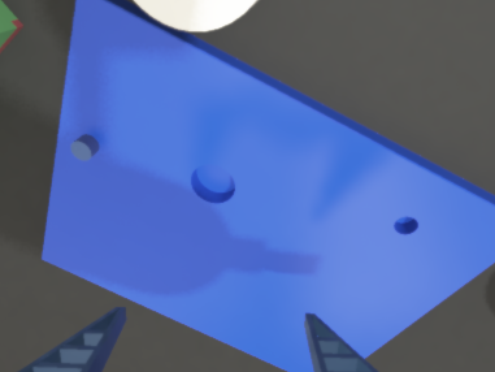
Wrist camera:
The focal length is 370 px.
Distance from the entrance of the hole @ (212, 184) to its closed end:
0.009 m
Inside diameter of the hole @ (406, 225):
0.010 m
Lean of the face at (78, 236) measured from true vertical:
90°
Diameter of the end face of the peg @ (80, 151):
0.010 m
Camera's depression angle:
55°
